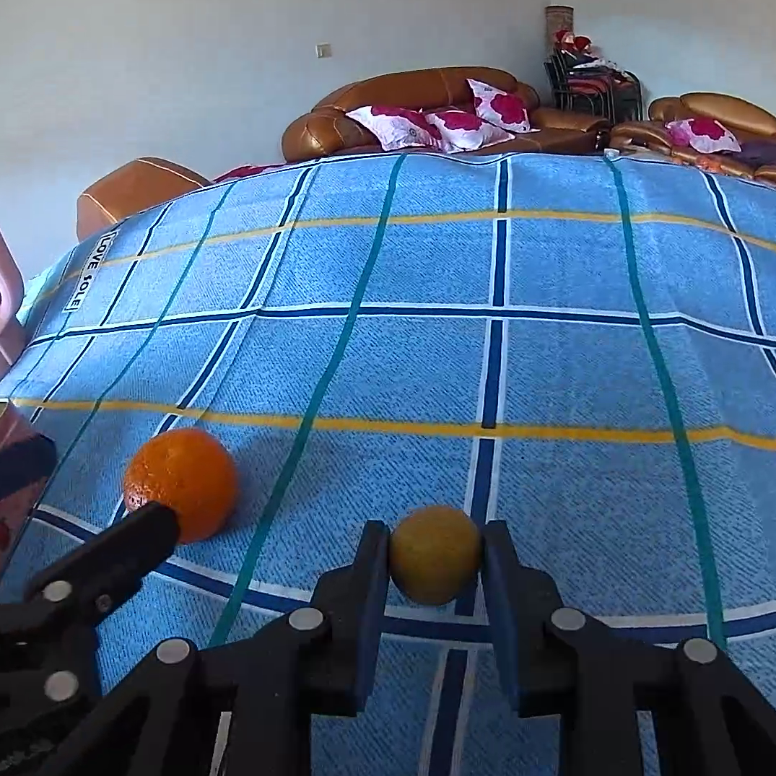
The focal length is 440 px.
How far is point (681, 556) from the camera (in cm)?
12.2
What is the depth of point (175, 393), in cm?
21.5
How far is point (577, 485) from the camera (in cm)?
14.9
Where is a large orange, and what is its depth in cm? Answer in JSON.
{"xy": [182, 481], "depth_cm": 13.6}
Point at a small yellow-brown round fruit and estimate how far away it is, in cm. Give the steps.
Pixel: (434, 556)
Endpoints: (435, 504), (435, 606)
Size in pixels = 606 - 504 = 102 px
Actual size ≈ 2.7 cm
Distance = focal length × actual size / size in pixels = 440 × 2.7 / 102 = 11.6 cm
